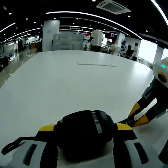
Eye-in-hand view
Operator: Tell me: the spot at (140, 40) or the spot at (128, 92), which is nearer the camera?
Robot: Depth-wise, of the spot at (140, 40) and the spot at (128, 92), the nearer is the spot at (128, 92).
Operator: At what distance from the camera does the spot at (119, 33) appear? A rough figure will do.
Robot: From the look of it, the spot at (119, 33) is 5.1 meters from the camera.
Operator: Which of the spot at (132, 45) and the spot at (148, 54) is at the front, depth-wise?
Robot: Comparing the spot at (132, 45) with the spot at (148, 54), the nearer to the camera is the spot at (148, 54).
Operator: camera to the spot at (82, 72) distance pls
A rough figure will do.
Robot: From where the picture was taken, the spot at (82, 72) is about 0.4 meters away.
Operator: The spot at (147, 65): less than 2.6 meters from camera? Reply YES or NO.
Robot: NO
